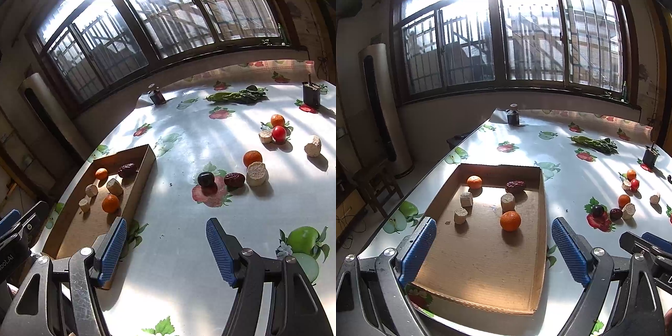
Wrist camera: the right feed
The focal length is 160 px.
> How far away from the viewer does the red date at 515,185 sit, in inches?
Approximately 12.9 in.
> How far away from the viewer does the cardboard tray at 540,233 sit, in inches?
Approximately 9.6 in.
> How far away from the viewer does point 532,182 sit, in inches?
Approximately 14.6 in.
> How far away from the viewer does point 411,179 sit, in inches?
Approximately 66.4 in.
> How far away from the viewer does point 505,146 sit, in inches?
Approximately 21.5 in.
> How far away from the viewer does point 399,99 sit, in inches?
Approximately 61.2 in.
